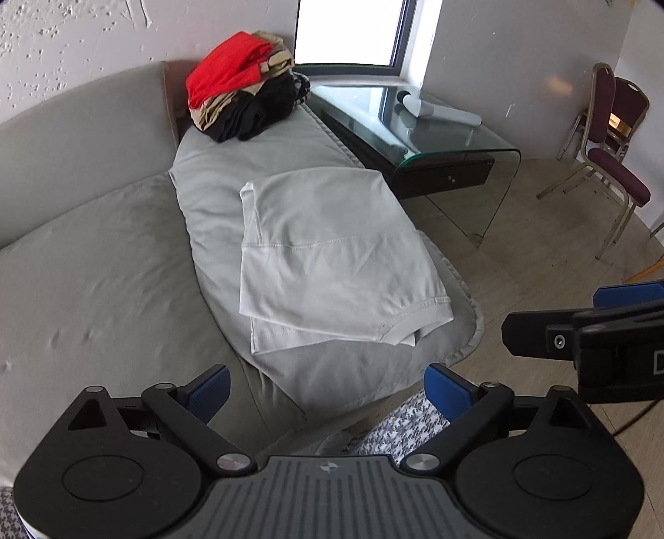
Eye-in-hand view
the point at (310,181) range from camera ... 45.6 cm.
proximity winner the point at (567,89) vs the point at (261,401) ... The point at (261,401).
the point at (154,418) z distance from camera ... 7.5 cm.
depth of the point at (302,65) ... 91.6 cm.
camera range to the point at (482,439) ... 6.9 cm.
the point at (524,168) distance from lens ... 178.4 cm.
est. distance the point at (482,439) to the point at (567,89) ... 258.4 cm.
